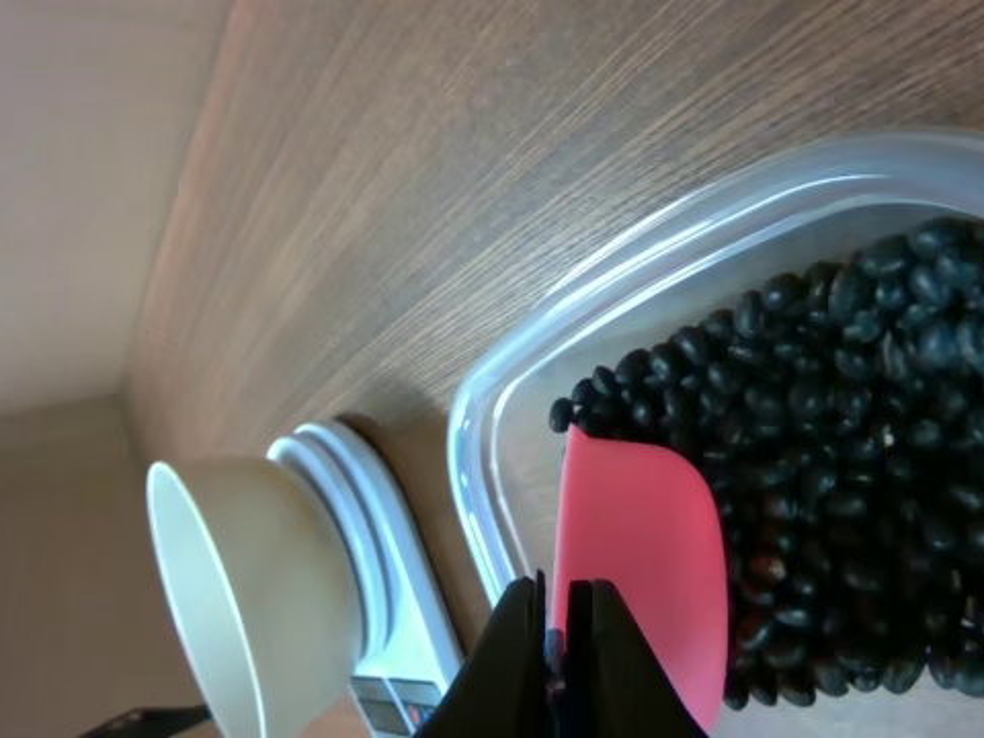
Up or down in the image to point at the white scale at pixel (404, 669)? Down
left or right for the white scale at pixel (404, 669) Left
From the tips of the fingers, how far forward along the approach axis is the white scale at pixel (404, 669)? Roughly is fine. Write numbers in words. One hundred ninety-five millimetres
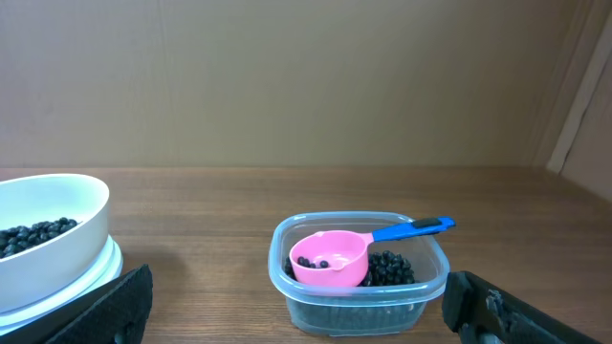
left or right for the bowl at pixel (45, 197) Left
From the tips of the fingers, how far forward along the approach axis is the bowl at pixel (45, 197)? Roughly is fine. Write numbers in words. Two hundred thirty-five millimetres
